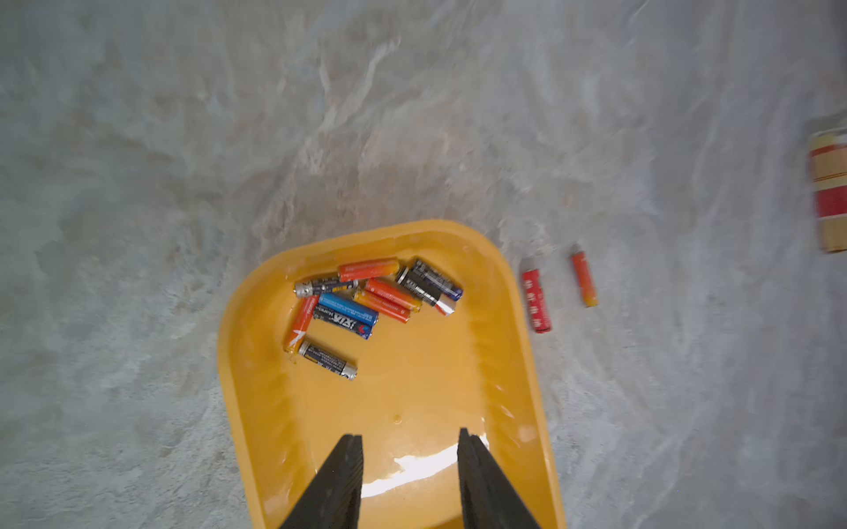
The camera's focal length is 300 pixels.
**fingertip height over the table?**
Approximately 127 mm

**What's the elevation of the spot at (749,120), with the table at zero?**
Approximately 0 mm

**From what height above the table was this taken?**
Approximately 221 mm

